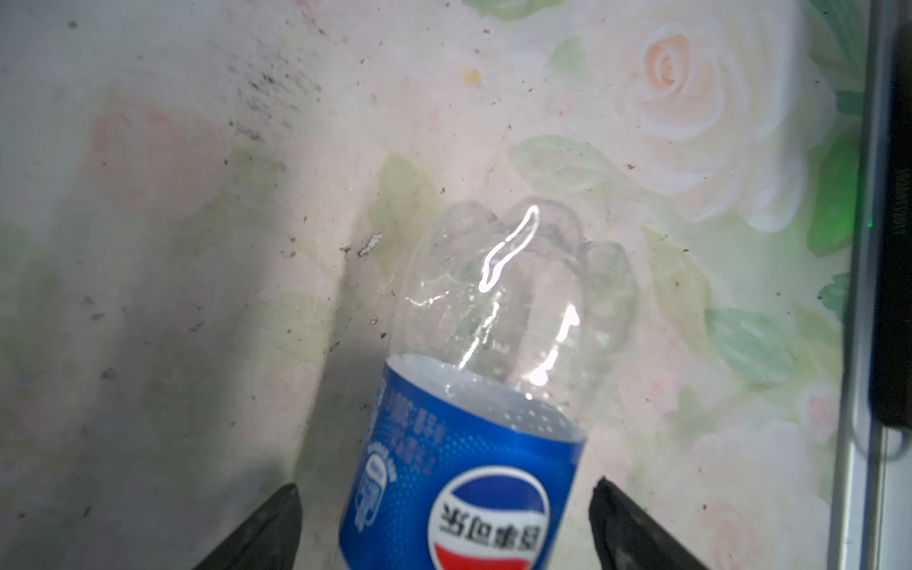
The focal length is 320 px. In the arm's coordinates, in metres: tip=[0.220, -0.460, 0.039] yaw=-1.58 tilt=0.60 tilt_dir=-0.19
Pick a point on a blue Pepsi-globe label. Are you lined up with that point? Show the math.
Blue Pepsi-globe label: pixel (460, 489)
Where the gripper would land if it went straight down: (446, 486)
Error right in the picture ≈ -0.001 m
Error up in the picture ≈ 0.012 m
Picture right, in the arm's axes = (cos(yaw), sin(yaw)) = (cos(-1.58), sin(-1.58)) = (-0.009, -1.000)
Picture up, in the arm's axes = (-sin(yaw), cos(yaw)) = (1.000, -0.009)
Move = error right * picture right + error up * picture up = -0.001 * (-0.009, -1.000) + 0.012 * (1.000, -0.009) = (0.012, 0.001) m
New position = tip + move = (0.220, -0.460) + (0.012, 0.001) = (0.232, -0.459) m
Distance to move = sqrt(0.012^2 + 0.001^2) = 0.012 m
Lined up (within 0.02 m)? 0.012 < 0.02, so yes
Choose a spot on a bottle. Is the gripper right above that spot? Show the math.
Bottle: pixel (514, 311)
Where the gripper would land if it went straight down: (446, 486)
Error right in the picture ≈ 0.031 m
Error up in the picture ≈ 0.051 m
Picture right, in the arm's axes = (cos(yaw), sin(yaw)) = (cos(-1.58), sin(-1.58)) = (-0.009, -1.000)
Picture up, in the arm's axes = (-sin(yaw), cos(yaw)) = (1.000, -0.009)
Move = error right * picture right + error up * picture up = 0.031 * (-0.009, -1.000) + 0.051 * (1.000, -0.009) = (0.051, -0.031) m
New position = tip + move = (0.220, -0.460) + (0.051, -0.031) = (0.271, -0.491) m
Distance to move = sqrt(0.051^2 + (-0.031)^2) = 0.060 m
Lined up (within 0.02 m)? 0.060 >= 0.02, so no
